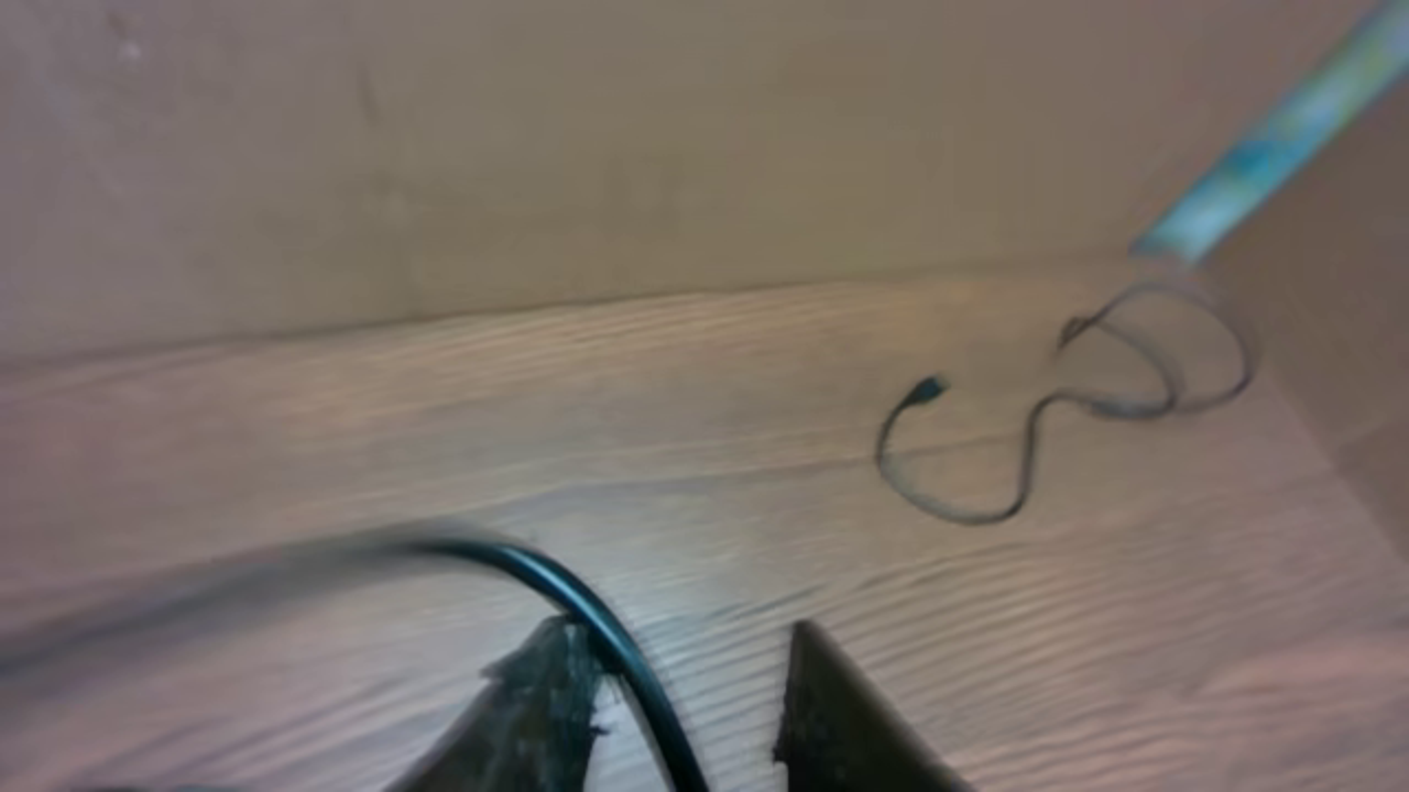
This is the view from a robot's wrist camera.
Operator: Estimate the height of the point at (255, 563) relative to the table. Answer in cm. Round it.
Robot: 0 cm
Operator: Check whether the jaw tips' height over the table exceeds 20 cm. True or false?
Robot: true
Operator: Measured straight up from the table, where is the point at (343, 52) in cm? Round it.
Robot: 22 cm
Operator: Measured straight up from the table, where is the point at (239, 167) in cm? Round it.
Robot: 15 cm
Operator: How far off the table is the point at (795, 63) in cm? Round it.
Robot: 20 cm
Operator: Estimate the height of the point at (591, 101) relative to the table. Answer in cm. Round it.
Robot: 18 cm
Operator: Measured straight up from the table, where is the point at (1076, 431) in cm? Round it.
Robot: 0 cm
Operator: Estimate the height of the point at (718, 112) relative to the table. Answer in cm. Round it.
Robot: 17 cm
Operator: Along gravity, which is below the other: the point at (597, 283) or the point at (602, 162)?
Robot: the point at (597, 283)
